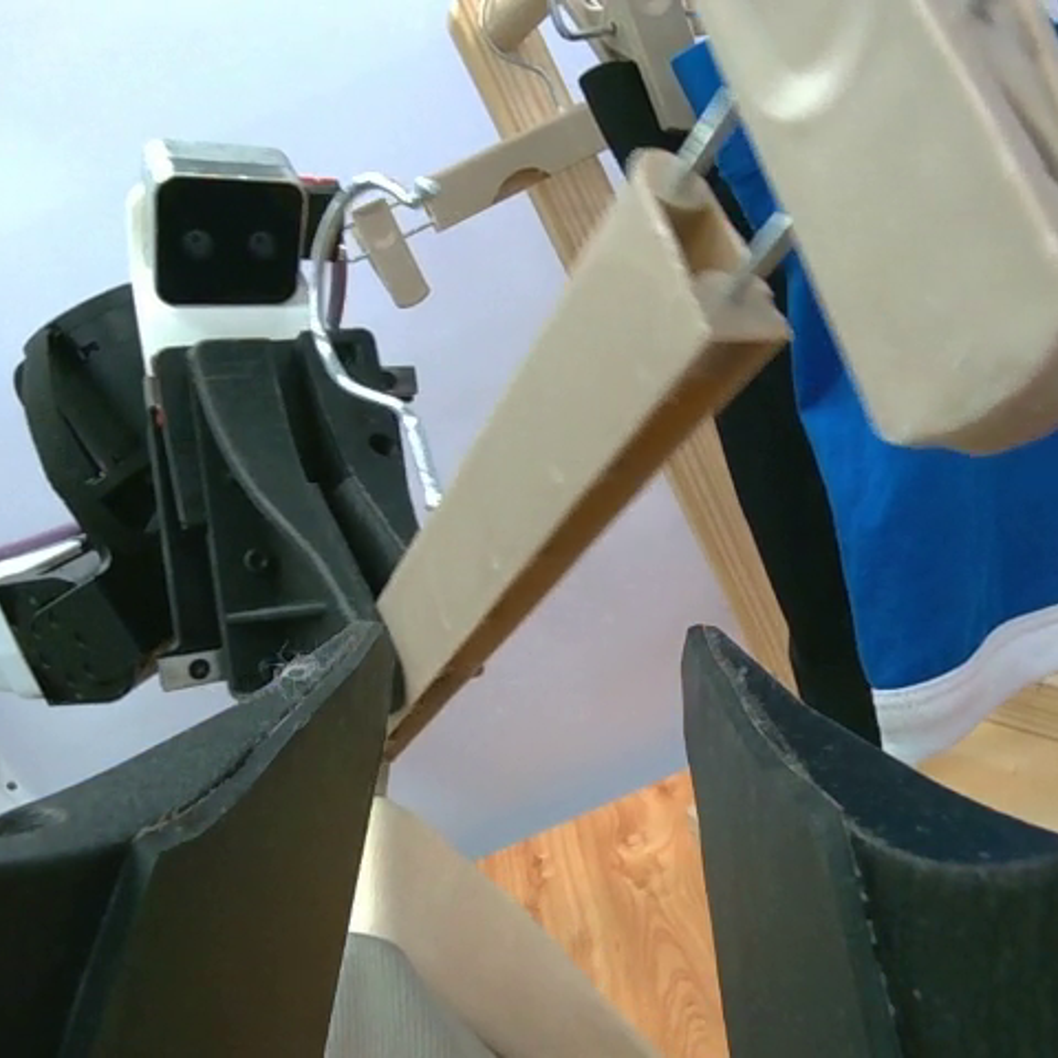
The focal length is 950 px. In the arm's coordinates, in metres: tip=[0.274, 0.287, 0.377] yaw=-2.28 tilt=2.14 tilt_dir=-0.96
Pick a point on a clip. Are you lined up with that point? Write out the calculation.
Clip: pixel (988, 274)
Where the gripper would land if lowered straight down: (535, 648)
Gap right in the image ≈ 0.054 m
Gap up in the image ≈ -0.070 m (as if seen from straight overhead; perspective puts the point's pixel above the landing spot)
Image right, in the arm's axes = (cos(yaw), sin(yaw)) = (cos(-2.28), sin(-2.28)) = (-0.651, -0.759)
Image up, in the arm's axes = (-sin(yaw), cos(yaw)) = (0.759, -0.651)
Move = gap right × image right + gap up × image up = 0.054 × (-0.651, -0.759) + (-0.070) × (0.759, -0.651) = (-0.088, 0.005) m
Goal = tip + move = (0.274, 0.287) + (-0.088, 0.005) = (0.186, 0.292) m
Length of the move = √((-0.088)² + 0.005²) = 0.088 m
Lined up (within 0.02 m)? 0.088 ≥ 0.02, so no
